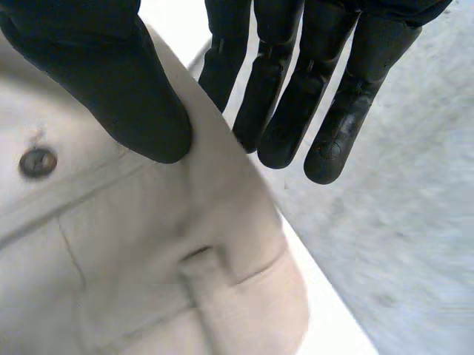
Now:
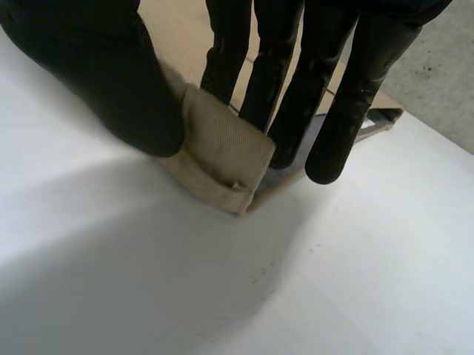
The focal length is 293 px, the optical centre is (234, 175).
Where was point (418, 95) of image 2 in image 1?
[374, 318]
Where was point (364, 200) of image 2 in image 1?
out of view
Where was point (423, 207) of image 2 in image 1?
out of view
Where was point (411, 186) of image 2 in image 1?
out of view
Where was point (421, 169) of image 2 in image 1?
out of view
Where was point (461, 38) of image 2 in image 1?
[420, 285]
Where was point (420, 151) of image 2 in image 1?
out of view
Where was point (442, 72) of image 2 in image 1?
[399, 308]
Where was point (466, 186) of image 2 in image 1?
out of view
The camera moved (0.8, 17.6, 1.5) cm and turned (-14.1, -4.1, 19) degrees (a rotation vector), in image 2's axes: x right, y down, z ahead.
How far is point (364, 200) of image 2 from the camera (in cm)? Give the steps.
In image 1: out of view, so can't triangulate
Estimated depth ≈ 19.8 cm
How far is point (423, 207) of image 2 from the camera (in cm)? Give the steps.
In image 1: out of view, so can't triangulate
Estimated depth ≈ 23.3 cm
